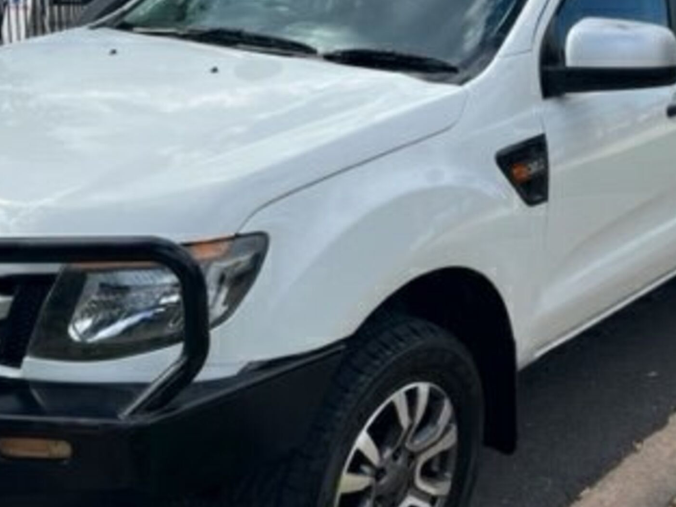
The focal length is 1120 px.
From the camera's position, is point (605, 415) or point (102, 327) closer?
point (102, 327)

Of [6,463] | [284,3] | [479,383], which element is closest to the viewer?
[6,463]

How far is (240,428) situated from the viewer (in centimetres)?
229

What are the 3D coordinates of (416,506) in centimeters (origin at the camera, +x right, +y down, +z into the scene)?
(20, 64, 291)

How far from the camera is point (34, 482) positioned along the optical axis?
86.5 inches

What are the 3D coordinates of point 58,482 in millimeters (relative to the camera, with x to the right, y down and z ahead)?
(-545, 447, 2192)

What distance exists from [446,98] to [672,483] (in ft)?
5.32

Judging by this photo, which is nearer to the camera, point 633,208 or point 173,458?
point 173,458

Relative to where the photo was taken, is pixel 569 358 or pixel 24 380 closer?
pixel 24 380

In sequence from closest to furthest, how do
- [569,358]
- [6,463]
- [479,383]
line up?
[6,463]
[479,383]
[569,358]

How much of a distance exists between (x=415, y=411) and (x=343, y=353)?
385 mm

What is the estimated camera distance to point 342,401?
2.53m

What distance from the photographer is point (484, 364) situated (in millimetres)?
3195

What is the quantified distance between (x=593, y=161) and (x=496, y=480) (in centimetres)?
110

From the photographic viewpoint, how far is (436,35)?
3.21m

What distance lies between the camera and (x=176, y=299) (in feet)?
7.46

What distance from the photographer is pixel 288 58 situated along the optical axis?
127 inches

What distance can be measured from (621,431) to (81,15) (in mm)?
2531

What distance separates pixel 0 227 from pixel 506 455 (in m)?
2.15

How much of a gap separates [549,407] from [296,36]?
176 centimetres

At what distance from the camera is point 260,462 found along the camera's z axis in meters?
2.35

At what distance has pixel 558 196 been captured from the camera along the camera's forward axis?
10.7ft

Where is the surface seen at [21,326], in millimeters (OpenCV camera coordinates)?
(-640, 147, 2252)
